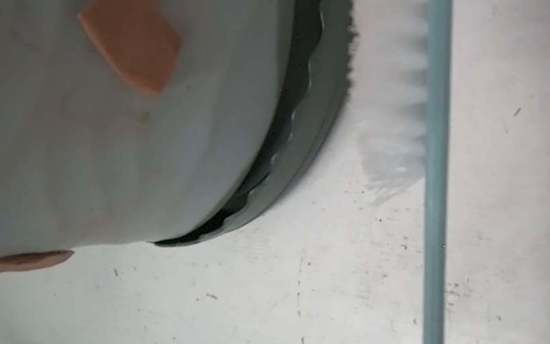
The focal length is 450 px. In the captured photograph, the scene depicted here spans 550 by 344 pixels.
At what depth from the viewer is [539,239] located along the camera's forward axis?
0.424 ft

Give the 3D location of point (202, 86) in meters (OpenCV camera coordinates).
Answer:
(-0.021, -0.026, 0.168)

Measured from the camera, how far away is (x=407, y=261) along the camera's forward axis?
0.168 metres

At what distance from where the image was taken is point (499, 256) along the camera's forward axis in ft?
0.458

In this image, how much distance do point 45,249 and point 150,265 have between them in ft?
0.407

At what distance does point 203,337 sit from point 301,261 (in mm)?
85

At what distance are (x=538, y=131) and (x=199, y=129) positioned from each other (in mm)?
116

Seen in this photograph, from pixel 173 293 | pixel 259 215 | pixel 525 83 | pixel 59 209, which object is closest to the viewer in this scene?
pixel 525 83

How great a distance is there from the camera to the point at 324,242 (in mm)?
200

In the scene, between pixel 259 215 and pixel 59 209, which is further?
pixel 259 215

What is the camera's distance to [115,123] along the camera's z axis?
0.156 metres

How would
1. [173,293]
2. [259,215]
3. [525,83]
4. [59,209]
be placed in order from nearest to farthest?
[525,83] → [59,209] → [259,215] → [173,293]

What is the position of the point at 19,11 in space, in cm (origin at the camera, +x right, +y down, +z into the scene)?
(-5.7, -3.5, 13.4)

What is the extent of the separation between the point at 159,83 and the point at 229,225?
7.8cm

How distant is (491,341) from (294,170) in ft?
0.348

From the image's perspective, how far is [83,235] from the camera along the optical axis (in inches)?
7.01

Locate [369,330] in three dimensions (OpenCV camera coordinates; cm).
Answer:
(3.9, 6.1, 18.0)

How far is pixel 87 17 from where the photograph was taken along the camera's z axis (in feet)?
0.467

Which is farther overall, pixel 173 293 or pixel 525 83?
pixel 173 293

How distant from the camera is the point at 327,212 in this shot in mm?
198

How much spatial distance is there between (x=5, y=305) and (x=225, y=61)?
1.261 ft

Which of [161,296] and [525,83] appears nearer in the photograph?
[525,83]

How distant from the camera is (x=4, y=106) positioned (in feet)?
0.455
